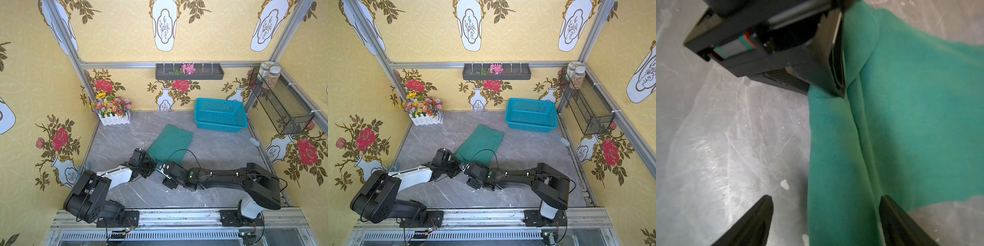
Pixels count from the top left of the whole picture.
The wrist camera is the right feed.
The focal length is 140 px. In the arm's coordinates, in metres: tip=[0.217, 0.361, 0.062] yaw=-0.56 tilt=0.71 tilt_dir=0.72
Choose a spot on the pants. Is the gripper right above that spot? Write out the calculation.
Pants: at (921, 127)
Going straight down, the gripper lands at: (820, 198)
Error right in the image ~ 0.128 m
Error up in the image ~ 0.060 m
Image right, in the arm's axes = (cos(yaw), sin(yaw)) = (cos(-0.56), sin(-0.56)) = (0.847, -0.531)
Image up, in the arm's axes = (-sin(yaw), cos(yaw)) = (0.531, 0.847)
Move = error right * image right + error up * image up = 0.128 * (0.847, -0.531) + 0.060 * (0.531, 0.847) = (0.140, -0.017) m
New position = tip + move = (0.217, 0.361) + (0.140, -0.017) = (0.357, 0.344) m
Length of the move = sqrt(0.140**2 + (-0.017)**2) = 0.141 m
Lined up (within 0.02 m)? 0.141 >= 0.02, so no
